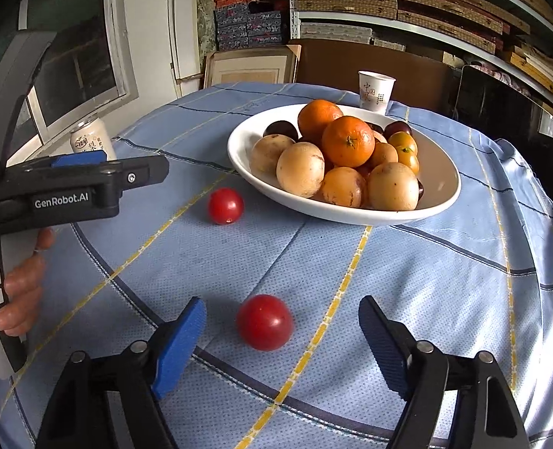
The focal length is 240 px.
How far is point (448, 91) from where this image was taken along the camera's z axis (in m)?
0.797

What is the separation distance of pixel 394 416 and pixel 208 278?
6.08 inches

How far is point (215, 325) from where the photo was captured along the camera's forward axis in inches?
5.39

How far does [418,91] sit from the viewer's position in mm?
892

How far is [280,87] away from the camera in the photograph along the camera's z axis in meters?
0.544

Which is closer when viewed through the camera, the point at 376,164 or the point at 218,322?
the point at 218,322

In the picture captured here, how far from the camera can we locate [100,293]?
150 mm

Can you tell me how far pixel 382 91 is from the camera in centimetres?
36.1

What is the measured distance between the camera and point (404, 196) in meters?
0.154

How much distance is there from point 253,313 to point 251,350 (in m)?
0.033

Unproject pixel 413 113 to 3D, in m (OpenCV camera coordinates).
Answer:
(0.302, -0.253, 0.418)

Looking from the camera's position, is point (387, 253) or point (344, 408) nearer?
point (344, 408)

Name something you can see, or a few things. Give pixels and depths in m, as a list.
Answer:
- white bowl (440, 191): 0.192 m

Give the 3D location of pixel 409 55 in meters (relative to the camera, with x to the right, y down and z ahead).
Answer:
(0.649, -0.860, 0.805)

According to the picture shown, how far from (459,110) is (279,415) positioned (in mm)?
1281

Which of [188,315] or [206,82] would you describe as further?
[206,82]

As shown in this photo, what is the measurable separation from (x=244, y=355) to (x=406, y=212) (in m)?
0.142

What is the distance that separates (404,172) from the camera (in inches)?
6.15
